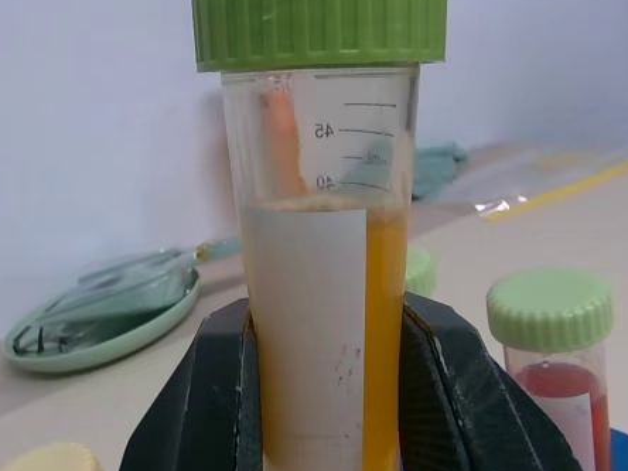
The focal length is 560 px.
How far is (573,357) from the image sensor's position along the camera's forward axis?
16.3 cm

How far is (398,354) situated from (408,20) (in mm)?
46

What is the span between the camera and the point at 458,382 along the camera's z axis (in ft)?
0.224

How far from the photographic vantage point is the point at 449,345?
75mm

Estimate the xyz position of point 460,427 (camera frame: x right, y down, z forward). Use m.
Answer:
(0.016, 0.021, 0.062)

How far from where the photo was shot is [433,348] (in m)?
0.075

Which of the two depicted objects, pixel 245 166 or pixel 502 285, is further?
pixel 502 285

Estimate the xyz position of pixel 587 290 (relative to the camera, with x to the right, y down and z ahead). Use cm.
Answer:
(8.0, 1.6, 16.8)

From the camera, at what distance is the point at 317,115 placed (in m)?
0.071

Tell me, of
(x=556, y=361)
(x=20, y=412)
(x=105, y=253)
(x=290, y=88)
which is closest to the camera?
(x=290, y=88)

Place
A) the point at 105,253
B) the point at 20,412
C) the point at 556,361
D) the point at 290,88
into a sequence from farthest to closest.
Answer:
the point at 105,253
the point at 20,412
the point at 556,361
the point at 290,88

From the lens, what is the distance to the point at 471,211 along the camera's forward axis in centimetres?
63.0

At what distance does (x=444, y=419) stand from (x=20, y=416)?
1.469ft

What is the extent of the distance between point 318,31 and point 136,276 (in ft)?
1.606

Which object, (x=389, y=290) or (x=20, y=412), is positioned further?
(x=20, y=412)

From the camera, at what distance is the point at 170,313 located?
0.499 meters

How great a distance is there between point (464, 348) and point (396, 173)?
0.025m

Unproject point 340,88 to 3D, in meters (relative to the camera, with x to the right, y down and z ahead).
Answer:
(0.003, -0.018, 0.070)

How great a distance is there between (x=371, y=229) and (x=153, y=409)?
0.036 meters

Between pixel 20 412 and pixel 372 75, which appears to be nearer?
pixel 372 75

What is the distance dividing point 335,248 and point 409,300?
21 millimetres

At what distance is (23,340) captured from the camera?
517 millimetres

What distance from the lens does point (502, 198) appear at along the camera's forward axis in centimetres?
63.5
